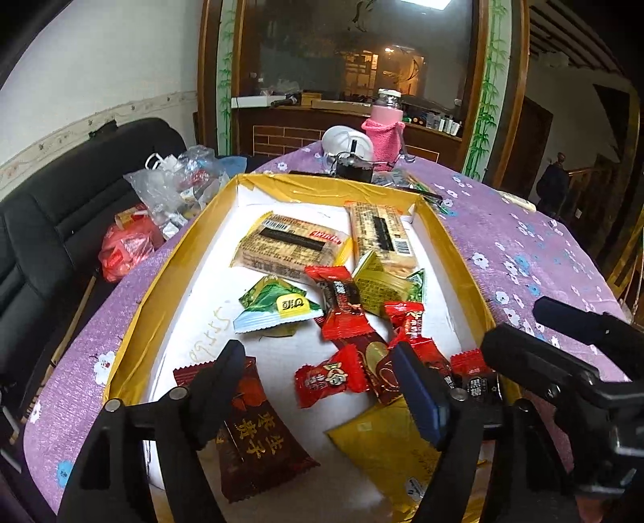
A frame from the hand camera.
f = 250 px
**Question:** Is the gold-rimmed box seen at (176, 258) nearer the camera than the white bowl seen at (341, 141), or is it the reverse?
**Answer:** the gold-rimmed box

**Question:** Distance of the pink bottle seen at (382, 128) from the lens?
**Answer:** 41.5cm

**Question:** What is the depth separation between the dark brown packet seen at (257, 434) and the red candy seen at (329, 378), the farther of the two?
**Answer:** 3.5cm

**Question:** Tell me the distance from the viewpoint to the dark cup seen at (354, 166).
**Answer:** 32.9cm

